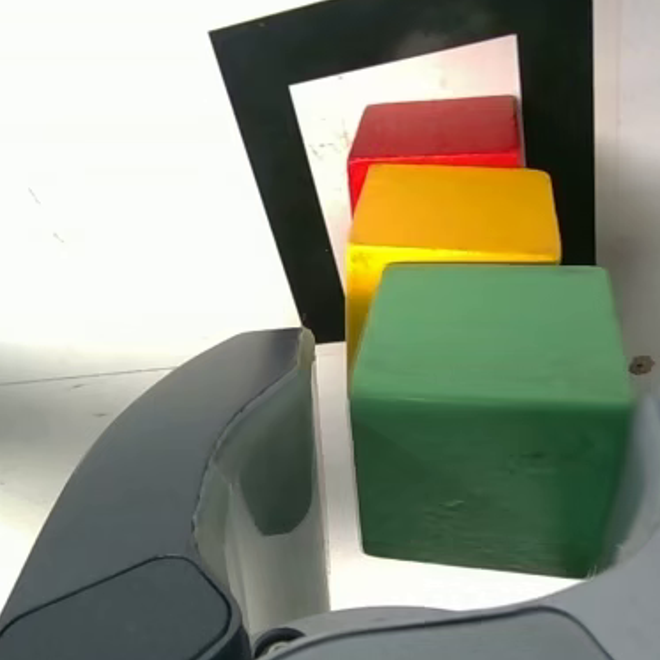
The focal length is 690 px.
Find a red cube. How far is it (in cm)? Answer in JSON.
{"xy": [466, 131], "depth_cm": 16.7}
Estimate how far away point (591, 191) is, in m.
0.195
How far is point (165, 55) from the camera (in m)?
0.193
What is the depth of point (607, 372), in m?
0.098
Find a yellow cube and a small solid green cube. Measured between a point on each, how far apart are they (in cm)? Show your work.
Yellow cube: at (420, 213), depth ≈ 14.1 cm
Small solid green cube: at (494, 397), depth ≈ 9.8 cm
Offset in the image plane ≈ 3.8 cm
Depth offset = 14.1 − 9.8 = 4.3 cm
Distance = √(offset in the image plane² + depth offset²) = √(3.8² + 4.3²) = 5.7 cm
